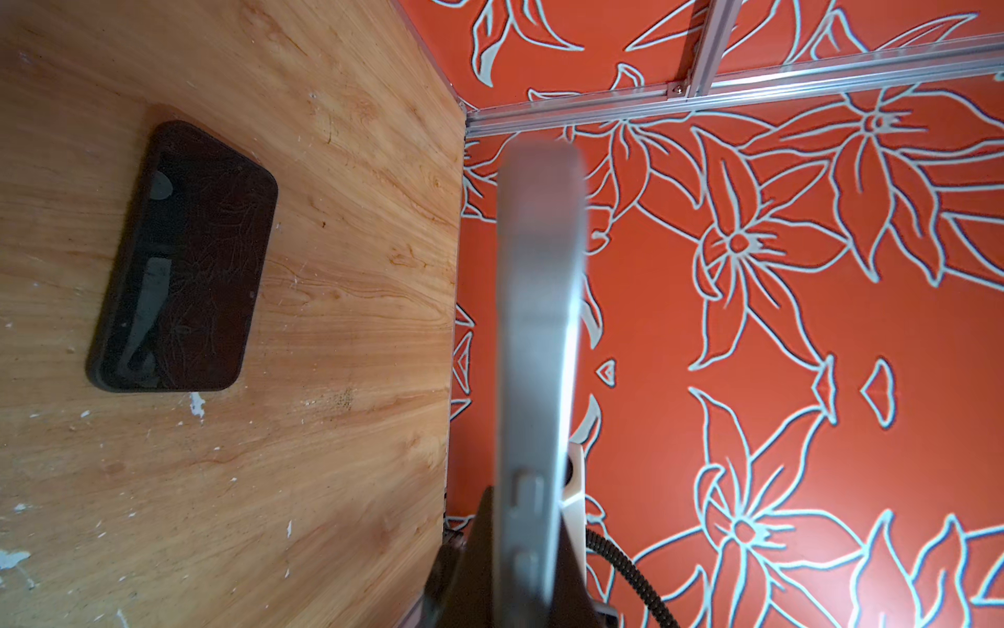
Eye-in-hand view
Lengthwise, the dark phone comes in at around 15 cm.
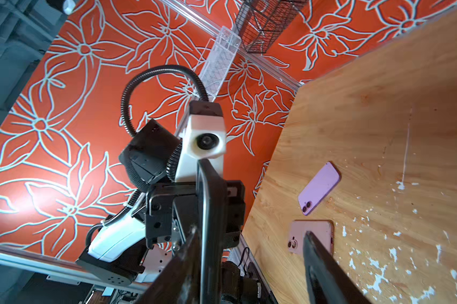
Lengthwise, the pink phone case at <326, 179> comes in at around 15 cm.
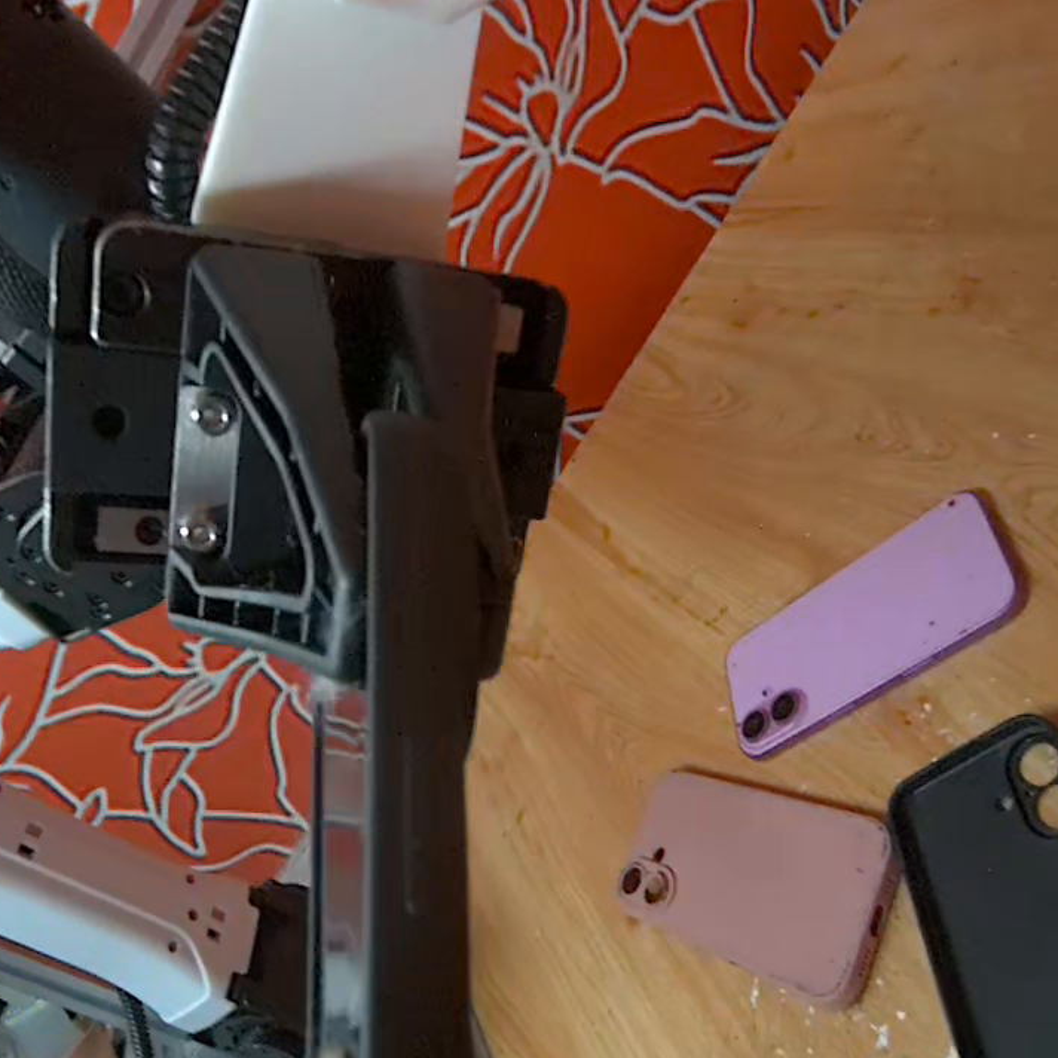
Lengthwise, the purple phone comes in at around 14 cm.
